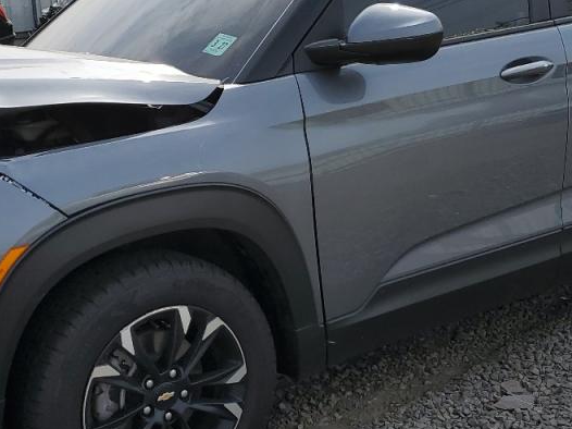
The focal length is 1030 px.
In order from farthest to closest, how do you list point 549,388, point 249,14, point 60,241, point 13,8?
point 13,8, point 549,388, point 249,14, point 60,241

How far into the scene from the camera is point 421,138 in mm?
3339

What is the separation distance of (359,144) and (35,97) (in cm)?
101

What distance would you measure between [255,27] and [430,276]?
1002 mm

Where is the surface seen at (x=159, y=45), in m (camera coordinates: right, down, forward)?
(-0.42, -0.57, 3.43)

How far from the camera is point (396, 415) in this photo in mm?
3711

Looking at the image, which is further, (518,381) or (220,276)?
(518,381)

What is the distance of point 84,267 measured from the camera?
2841 millimetres

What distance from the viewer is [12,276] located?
2.62 m

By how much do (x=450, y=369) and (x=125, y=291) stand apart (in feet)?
5.64

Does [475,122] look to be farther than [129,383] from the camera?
Yes

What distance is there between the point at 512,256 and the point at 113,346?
61.3 inches

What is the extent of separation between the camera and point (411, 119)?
3.32m

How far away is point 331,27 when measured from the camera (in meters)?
3.25

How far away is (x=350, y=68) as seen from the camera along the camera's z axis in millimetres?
3255

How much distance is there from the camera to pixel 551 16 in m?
3.79

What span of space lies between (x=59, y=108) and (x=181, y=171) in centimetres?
39

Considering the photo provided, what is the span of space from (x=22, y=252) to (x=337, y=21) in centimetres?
127

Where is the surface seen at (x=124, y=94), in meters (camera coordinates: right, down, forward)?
(-0.46, -0.34, 2.89)

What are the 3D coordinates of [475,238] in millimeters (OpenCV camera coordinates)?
(648, 83, 3563)

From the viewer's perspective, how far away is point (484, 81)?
351 centimetres

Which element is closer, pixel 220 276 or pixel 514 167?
pixel 220 276

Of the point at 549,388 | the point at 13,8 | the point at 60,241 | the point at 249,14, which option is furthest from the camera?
the point at 13,8
